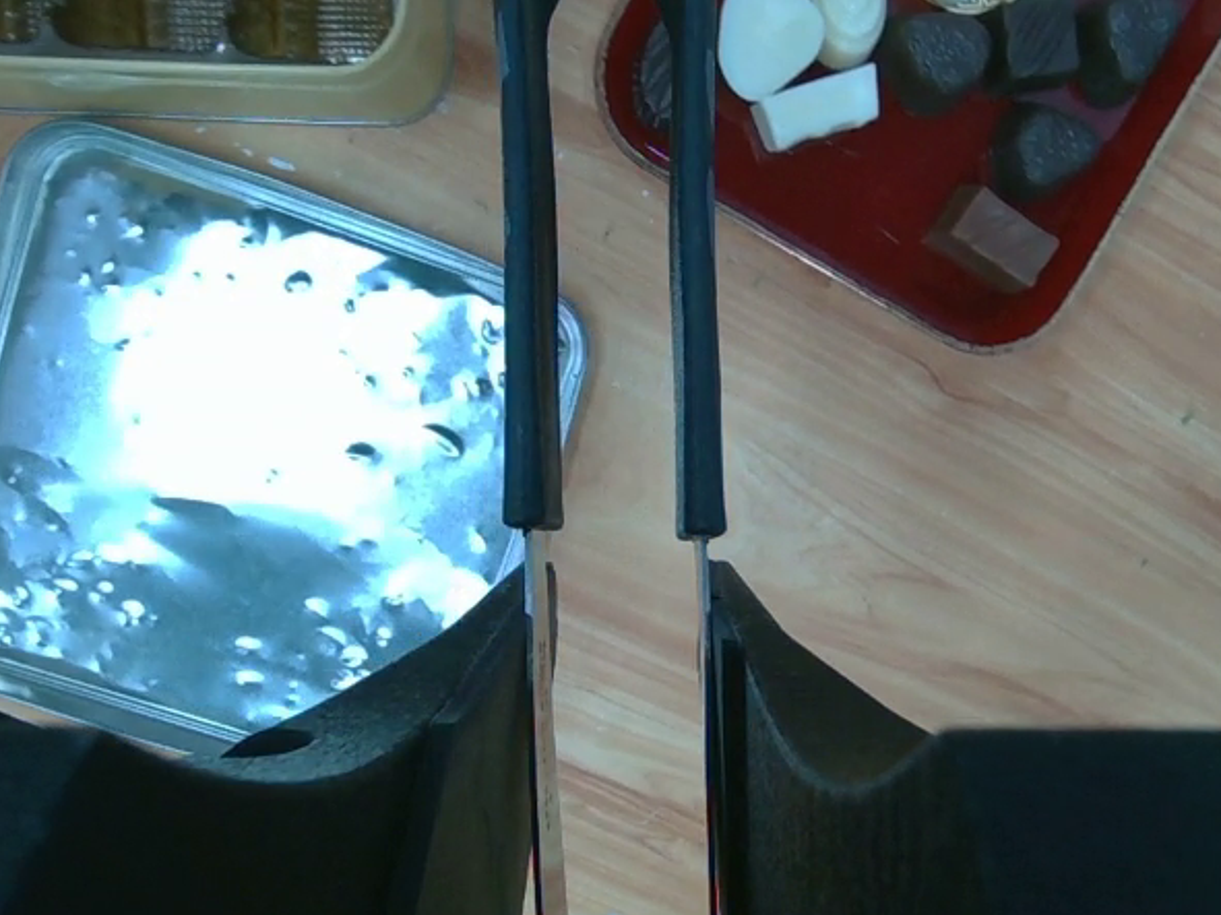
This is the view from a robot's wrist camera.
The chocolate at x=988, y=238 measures 2.4cm across.
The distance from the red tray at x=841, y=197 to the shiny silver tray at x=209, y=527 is 23.7cm.
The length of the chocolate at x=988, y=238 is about 3.6cm.
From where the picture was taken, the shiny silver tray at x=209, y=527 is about 29.5cm away.
